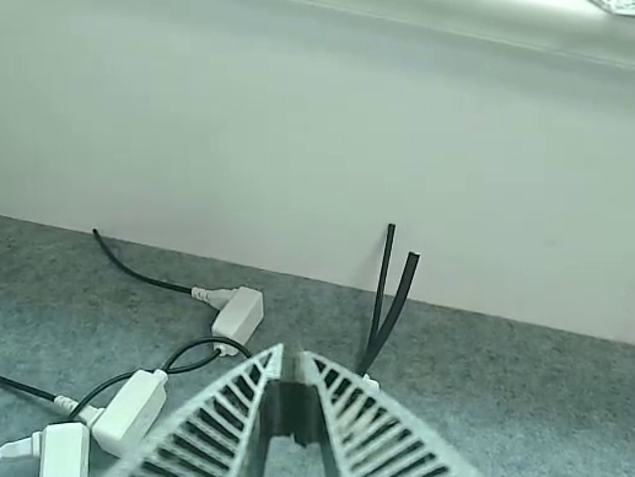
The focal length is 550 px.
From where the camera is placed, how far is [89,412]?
0.353 m

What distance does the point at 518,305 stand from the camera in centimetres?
46.9

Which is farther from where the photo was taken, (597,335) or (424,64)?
(597,335)

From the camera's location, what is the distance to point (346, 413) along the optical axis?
10.8 cm

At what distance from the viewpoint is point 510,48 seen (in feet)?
1.102

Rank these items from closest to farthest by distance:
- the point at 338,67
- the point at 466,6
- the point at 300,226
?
the point at 466,6, the point at 338,67, the point at 300,226

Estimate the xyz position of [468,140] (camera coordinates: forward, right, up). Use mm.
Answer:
(383, 105, 68)

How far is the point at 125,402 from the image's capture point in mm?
356

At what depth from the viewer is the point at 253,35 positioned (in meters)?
0.364

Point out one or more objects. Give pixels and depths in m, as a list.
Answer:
- plain white wall [303,140]: 0.409 m

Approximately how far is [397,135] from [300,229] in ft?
0.396

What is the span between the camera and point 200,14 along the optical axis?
36.3 cm

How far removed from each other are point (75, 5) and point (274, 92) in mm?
140

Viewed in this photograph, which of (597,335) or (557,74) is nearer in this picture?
(557,74)

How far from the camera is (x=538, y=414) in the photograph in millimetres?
409

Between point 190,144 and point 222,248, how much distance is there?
0.342 feet

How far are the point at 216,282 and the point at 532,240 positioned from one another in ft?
0.867

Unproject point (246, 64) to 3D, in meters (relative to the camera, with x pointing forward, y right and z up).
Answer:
(0.380, -0.048, 0.117)
